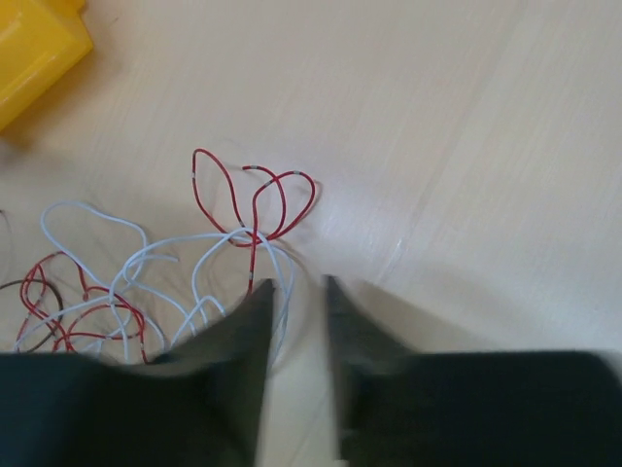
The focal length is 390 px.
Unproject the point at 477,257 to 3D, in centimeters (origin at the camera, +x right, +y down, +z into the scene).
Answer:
(6.7, 0.8, 15.5)

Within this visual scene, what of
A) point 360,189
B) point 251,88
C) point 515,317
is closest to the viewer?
point 515,317

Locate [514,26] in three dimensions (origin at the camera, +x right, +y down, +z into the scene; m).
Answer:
(0.084, -0.087, 0.157)

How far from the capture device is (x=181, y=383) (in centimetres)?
4.9

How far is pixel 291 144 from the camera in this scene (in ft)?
0.61

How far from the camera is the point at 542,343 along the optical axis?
145 mm

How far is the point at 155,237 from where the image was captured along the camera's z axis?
0.678 ft

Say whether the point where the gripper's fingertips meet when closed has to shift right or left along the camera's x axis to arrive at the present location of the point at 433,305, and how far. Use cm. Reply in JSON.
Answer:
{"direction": "right", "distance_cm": 5.5}

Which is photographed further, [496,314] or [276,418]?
[276,418]

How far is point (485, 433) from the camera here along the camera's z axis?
0.03 meters

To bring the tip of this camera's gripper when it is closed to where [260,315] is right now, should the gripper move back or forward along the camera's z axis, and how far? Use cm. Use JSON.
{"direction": "back", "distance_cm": 3.5}

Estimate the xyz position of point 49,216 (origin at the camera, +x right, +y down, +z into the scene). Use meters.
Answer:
(-0.162, -0.012, 0.234)

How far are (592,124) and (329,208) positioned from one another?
109 mm

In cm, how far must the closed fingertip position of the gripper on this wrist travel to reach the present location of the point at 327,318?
3.1

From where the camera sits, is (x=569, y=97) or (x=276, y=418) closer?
(x=569, y=97)

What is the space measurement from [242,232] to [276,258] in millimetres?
23

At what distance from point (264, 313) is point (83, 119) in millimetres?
191

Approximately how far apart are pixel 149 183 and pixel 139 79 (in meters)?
0.06

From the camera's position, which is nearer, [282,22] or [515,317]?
[515,317]

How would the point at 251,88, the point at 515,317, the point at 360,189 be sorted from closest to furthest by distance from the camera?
the point at 515,317
the point at 360,189
the point at 251,88

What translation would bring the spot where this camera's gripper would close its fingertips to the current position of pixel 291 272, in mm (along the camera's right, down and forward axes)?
(-5, -2, 31)

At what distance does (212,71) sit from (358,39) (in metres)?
0.08

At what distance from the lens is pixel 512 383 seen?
0.105 ft

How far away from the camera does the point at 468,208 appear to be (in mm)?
158

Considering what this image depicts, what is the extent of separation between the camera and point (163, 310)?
0.20 m

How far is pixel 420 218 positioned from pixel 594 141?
0.232 ft

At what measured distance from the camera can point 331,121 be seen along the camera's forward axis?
18.0cm
